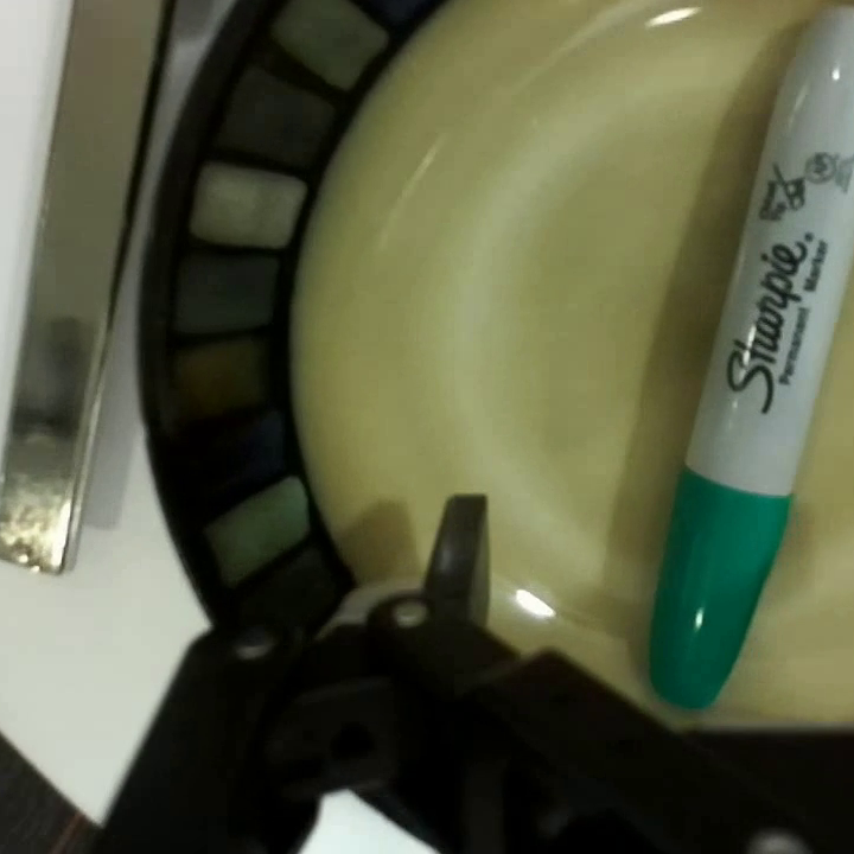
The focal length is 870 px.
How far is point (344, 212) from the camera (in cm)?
14.8
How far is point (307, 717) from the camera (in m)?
0.108
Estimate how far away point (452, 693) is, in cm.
9.5
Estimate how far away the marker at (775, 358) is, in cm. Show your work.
Real size ≈ 2.1 cm
Edge pixels: (714, 343), (824, 370)
Apparent size = √((824 - 714)² + (370 - 343)²) = 113 px
Depth = focal length · real size / apparent size = 870 · 2.1 / 113 = 16.2 cm
